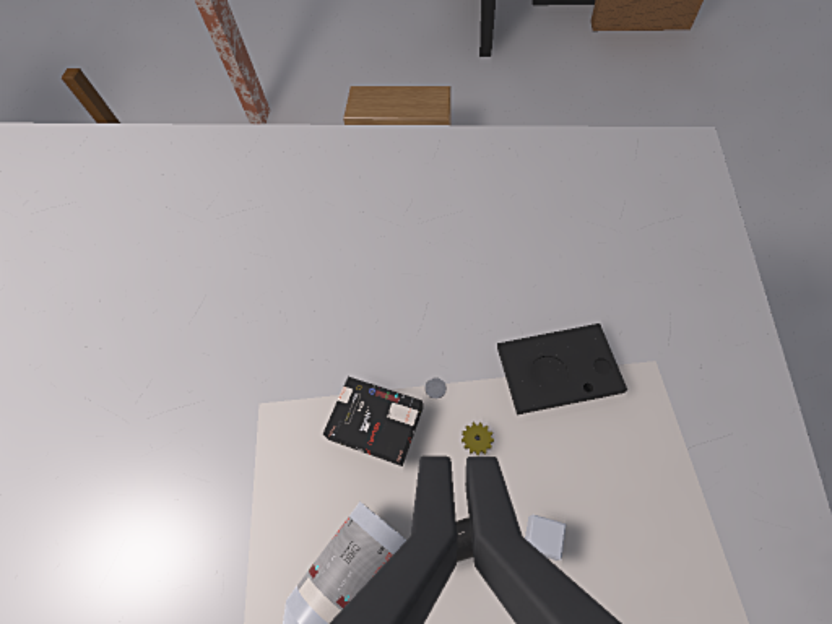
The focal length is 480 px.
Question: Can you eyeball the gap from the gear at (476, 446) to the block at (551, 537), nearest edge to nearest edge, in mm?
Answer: 70 mm

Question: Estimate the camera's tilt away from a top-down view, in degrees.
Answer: 28°

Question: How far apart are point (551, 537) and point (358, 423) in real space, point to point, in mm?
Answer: 210 mm

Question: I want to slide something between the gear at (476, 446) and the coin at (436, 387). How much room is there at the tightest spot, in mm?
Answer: 42 mm

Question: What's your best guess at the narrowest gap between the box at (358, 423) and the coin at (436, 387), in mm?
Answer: 13 mm

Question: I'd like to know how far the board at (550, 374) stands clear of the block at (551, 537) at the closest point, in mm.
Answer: 100 mm

